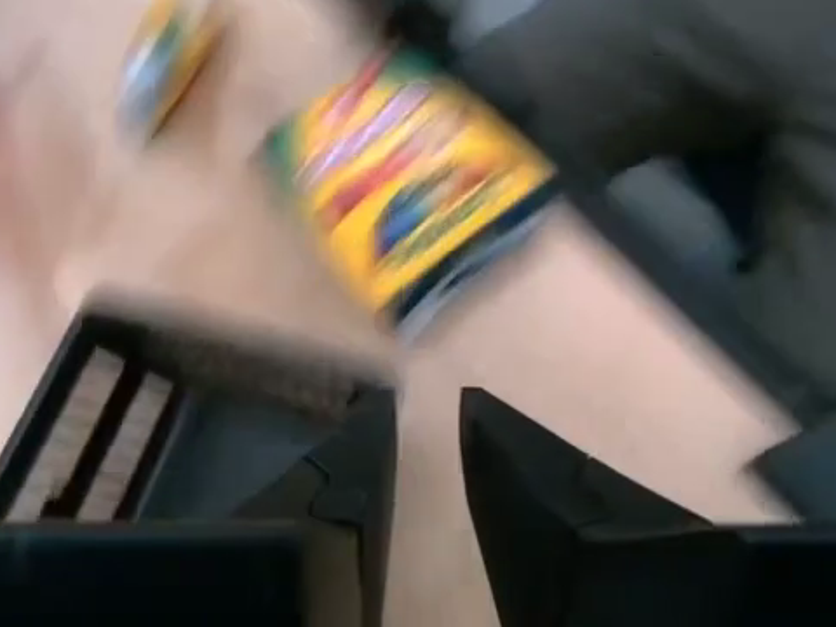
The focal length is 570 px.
the yellow-green crayon box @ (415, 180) along-axis offset from the gripper tips (cm)	11.4
